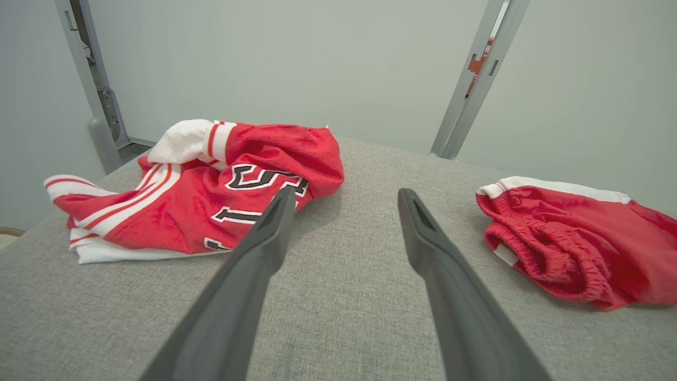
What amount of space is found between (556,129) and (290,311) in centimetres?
78.0

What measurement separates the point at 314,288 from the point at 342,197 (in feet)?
0.356

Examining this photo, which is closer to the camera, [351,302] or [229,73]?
[351,302]

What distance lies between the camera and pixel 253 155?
193mm

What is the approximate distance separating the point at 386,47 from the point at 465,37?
172mm

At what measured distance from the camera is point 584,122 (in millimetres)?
618

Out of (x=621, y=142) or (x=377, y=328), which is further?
(x=621, y=142)

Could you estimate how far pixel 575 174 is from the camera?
69.3 cm

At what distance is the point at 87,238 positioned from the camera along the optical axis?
7.26 inches

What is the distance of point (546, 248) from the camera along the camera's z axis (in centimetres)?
20.2

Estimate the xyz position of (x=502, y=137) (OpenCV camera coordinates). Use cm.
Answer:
(43.2, -11.9, 67.0)

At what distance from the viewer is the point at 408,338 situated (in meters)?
0.170

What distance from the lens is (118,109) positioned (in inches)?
31.01

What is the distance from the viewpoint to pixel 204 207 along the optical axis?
18.9 cm

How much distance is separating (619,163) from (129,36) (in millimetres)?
1357

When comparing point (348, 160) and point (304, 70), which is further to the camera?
point (304, 70)

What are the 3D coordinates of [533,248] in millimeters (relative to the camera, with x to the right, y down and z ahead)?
(161, 55, 209)

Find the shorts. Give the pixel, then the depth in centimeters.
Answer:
(576, 243), 20.1 centimeters
